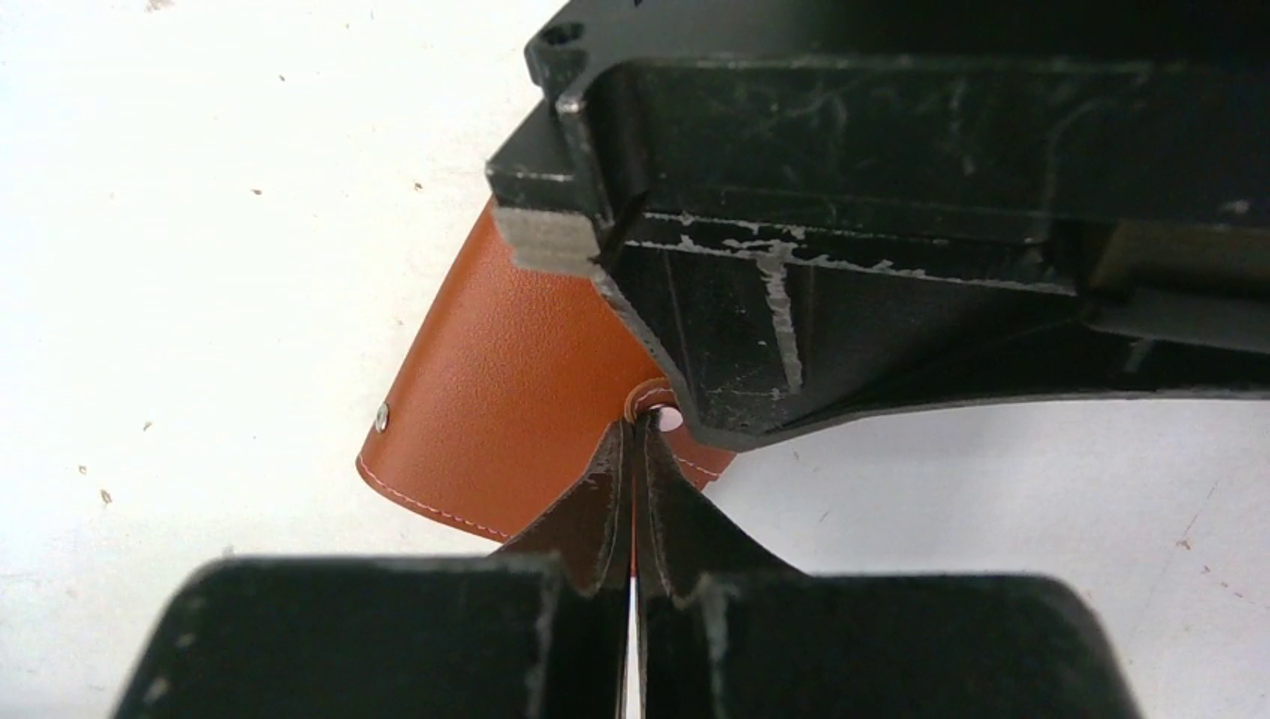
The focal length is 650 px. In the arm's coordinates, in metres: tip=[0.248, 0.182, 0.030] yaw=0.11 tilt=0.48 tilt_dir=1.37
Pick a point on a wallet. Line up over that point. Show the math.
Wallet: pixel (526, 367)
Spot straight below the gripper: (621, 390)
Offset right in the image ≈ -0.023 m
Offset up in the image ≈ 0.017 m
Image right, in the arm's axes = (cos(yaw), sin(yaw)) = (cos(0.11), sin(0.11)) = (0.994, 0.110)
Image up, in the arm's axes = (-sin(yaw), cos(yaw)) = (-0.110, 0.994)
Move = offset right × image right + offset up × image up = -0.023 × (0.994, 0.110) + 0.017 × (-0.110, 0.994) = (-0.025, 0.014) m
New position = tip + move = (0.248, 0.182) + (-0.025, 0.014) = (0.223, 0.196) m
Length of the move = √((-0.025)² + 0.014²) = 0.029 m
Lined up before moving (within 0.02 m)? 0.029 ≥ 0.02, so no
